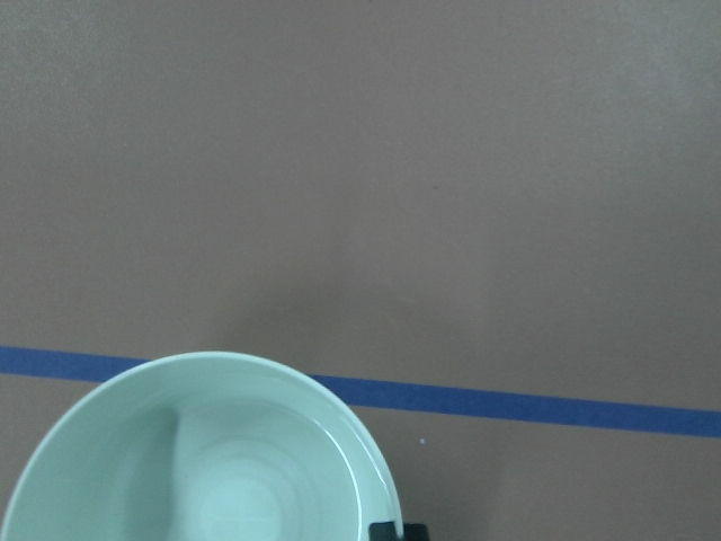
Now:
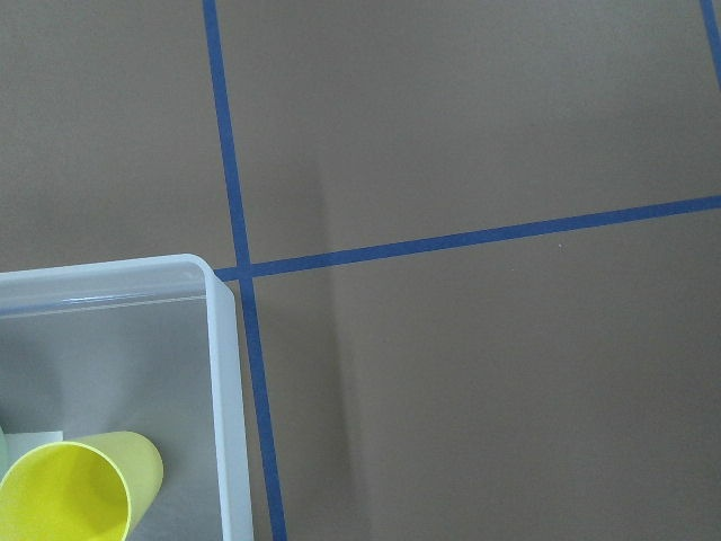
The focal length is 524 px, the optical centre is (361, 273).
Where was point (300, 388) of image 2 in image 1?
out of view
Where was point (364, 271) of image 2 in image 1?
[35, 396]
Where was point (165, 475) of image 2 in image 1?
out of view
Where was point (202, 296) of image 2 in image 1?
out of view
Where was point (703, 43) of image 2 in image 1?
out of view
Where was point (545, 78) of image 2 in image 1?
[495, 107]
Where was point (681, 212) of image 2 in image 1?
[694, 430]
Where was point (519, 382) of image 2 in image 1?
out of view
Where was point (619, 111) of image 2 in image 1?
[621, 202]
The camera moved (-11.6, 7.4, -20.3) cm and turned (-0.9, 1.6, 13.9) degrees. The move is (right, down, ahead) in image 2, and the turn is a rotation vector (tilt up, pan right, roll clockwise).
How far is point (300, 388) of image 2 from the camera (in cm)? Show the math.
Match in image 1: out of view, so can't triangulate
Depth ≈ 38.7 cm
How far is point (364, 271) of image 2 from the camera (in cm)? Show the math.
Match in image 1: (35, 396)
Lens distortion: small
With the camera's turn undone = (35, 396) rotated by (0.9, -1.6, -13.9) degrees = (55, 467)
Parallax in x = 55 − 364 = -309 px
Pixels from centre = 55 − 361 = -306 px
Depth = (focal length × move right − pixels from centre × move ahead) ÷ parallax = (524 × (-11.6) − (-306) × (-20.3)) ÷ (-309) = (-6078.4 − 6211.8) ÷ (-309) = -12290.2 ÷ (-309) = 39.8 cm
